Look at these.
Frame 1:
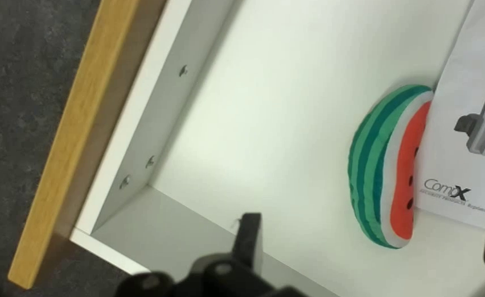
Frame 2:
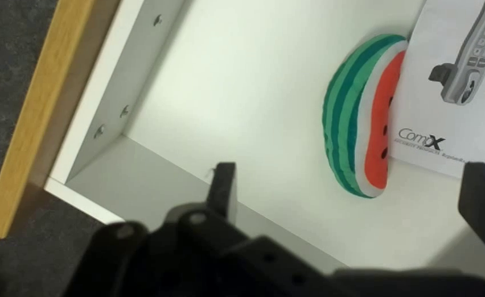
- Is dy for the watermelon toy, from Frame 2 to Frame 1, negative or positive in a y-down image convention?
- positive
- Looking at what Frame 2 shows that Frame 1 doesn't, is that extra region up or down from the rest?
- down
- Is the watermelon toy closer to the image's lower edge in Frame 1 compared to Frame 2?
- yes
